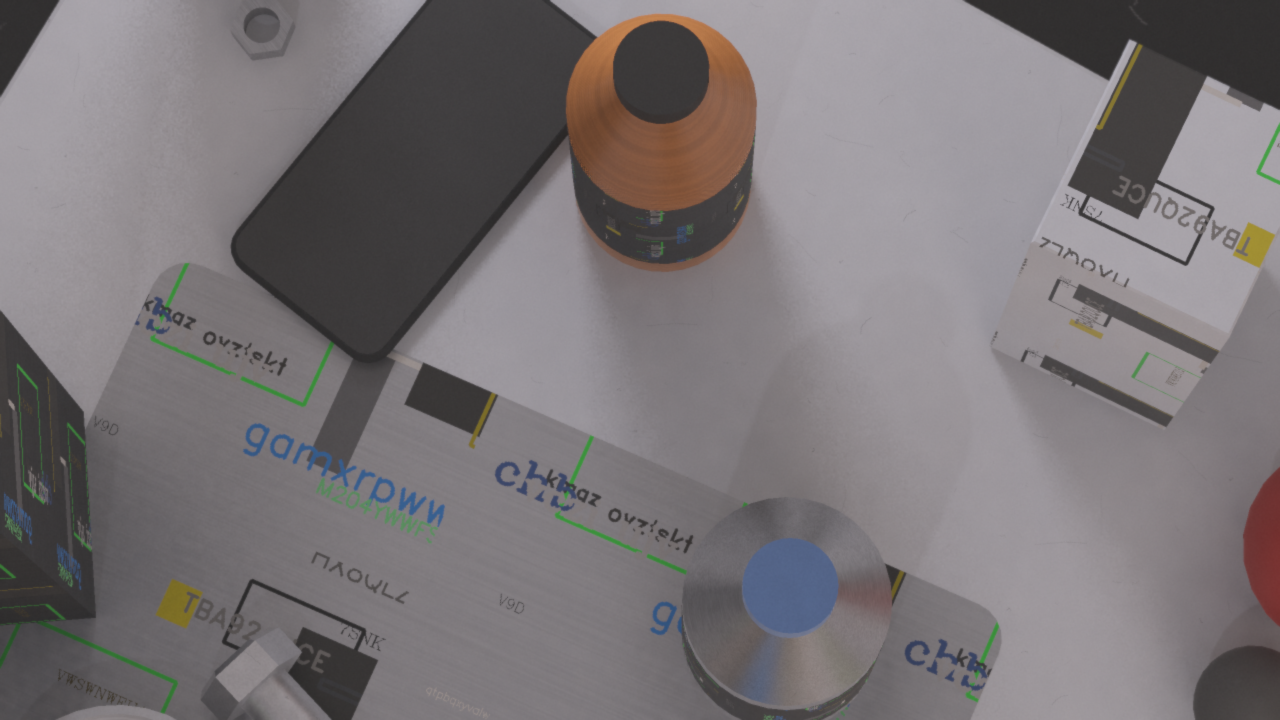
1. what's the real distance the box located at (1149, 239) to the bottle located at (784, 611)
[meters] Number only.
0.16
2. how far away is the box located at (1149, 239) from the camera in this shot
[meters] Number only.
1.37
3. Is the spot at (763, 650) in excess of 1 m from the lens? True or false?
True.
4. Depth of the phone located at (414, 168) from the viewer, in meters? Number only.
1.56
